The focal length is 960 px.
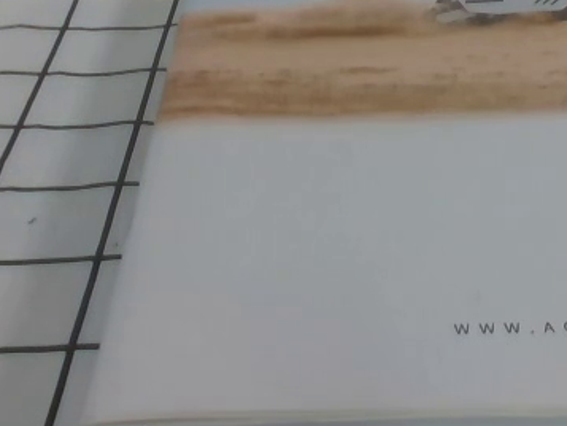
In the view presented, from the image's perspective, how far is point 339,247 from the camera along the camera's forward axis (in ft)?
0.771

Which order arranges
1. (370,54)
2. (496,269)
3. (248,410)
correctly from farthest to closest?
1. (370,54)
2. (496,269)
3. (248,410)

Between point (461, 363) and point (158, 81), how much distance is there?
0.246 metres

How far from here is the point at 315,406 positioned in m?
0.200

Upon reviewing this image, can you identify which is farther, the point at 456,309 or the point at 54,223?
the point at 54,223

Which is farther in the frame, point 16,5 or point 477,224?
point 16,5

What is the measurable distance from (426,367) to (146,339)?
0.063 m

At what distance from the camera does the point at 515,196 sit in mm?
244

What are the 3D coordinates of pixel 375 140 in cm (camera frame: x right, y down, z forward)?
(2.6, -2.0, 26.6)

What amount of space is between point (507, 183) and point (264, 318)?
76mm

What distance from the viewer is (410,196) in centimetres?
24.7

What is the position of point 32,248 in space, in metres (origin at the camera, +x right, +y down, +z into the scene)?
(-0.086, 0.012, 0.339)

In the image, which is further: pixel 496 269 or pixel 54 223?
pixel 54 223

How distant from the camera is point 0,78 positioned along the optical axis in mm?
428

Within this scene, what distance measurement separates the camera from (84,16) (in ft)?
1.527

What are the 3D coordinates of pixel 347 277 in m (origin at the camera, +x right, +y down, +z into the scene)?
(0.015, 0.015, 0.227)

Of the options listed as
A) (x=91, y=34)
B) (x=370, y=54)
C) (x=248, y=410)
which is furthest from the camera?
(x=91, y=34)

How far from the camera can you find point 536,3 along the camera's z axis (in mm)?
318

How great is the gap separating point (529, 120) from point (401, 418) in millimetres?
109

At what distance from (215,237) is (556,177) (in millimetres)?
90

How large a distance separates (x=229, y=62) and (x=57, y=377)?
4.29 inches

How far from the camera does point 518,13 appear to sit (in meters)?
0.314

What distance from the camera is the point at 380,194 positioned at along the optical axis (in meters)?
0.248
